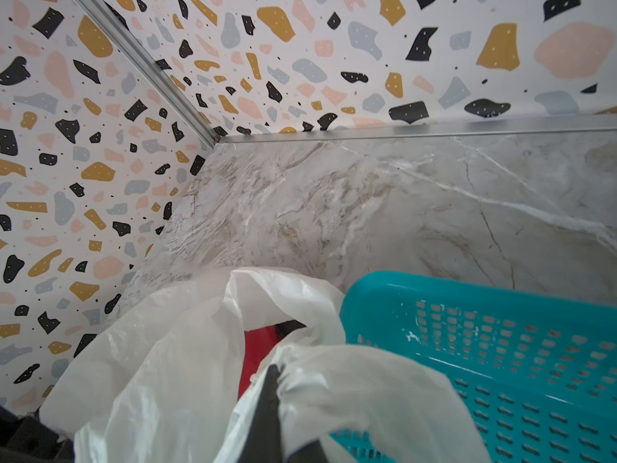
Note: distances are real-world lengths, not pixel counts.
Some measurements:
Next, the distance between pixel (71,347) and pixel (428,209).
Answer:
77.2cm
Say the depth of pixel (296,367).
Answer:
8.9cm
Is it the case that pixel (428,209) lies farther from the camera than pixel (164,205)?
Answer:
no
Camera-to-pixel (71,347) range?
Answer:
54.1cm
distance from camera to pixel (539,355)?
Answer:
19.9cm
Could you estimate how far pixel (112,95) is from the camera?
Answer:
52.7cm
